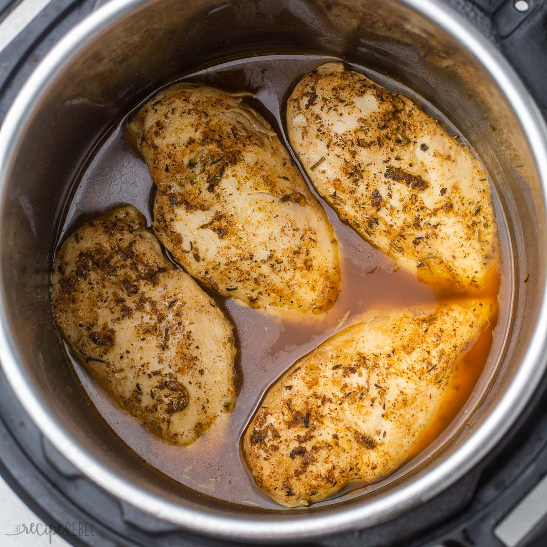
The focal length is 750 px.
Please report the distance between the lens and the cooked chicken breast near (359, 400). [millimetres]
350mm
How far back from the lens is the spot at (172, 148)? [millimetres]
355mm
Is the spot at (209, 389) more in the foreground than the spot at (485, 433)? Answer yes or no.
no
I want to know how far the spot at (212, 136) is from the camera. [millimetres]
354mm
Could you tell me how far apart the cooked chicken breast near (359, 400) and the spot at (212, 136) really are? [millimetres]
142mm
Distance of the spot at (172, 148) relative to the spot at (209, 389)? [millimetres]
117mm
